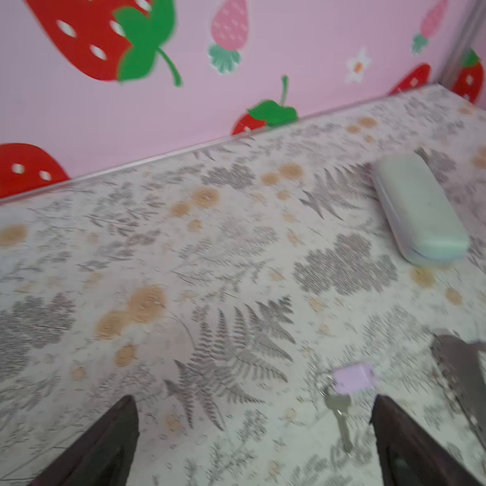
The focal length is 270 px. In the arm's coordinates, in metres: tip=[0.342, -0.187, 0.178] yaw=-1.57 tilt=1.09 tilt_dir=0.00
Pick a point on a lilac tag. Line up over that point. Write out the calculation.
Lilac tag: at (356, 377)
Going straight down, the gripper lands at: (253, 444)
Error right in the picture ≈ 0.101 m
Error up in the picture ≈ 0.051 m
Picture right, in the arm's axes = (cos(yaw), sin(yaw)) = (cos(-1.57), sin(-1.57)) = (0.001, -1.000)
Picture up, in the arm's axes = (-sin(yaw), cos(yaw)) = (1.000, 0.001)
Move = error right × picture right + error up × picture up = 0.101 × (0.001, -1.000) + 0.051 × (1.000, 0.001) = (0.051, -0.101) m
Target = tip + move = (0.342, -0.187) + (0.051, -0.101) = (0.393, -0.288) m
Distance to move = √(0.051² + (-0.101)²) = 0.113 m
Already lined up (within 0.02 m)? 0.113 ≥ 0.02, so no
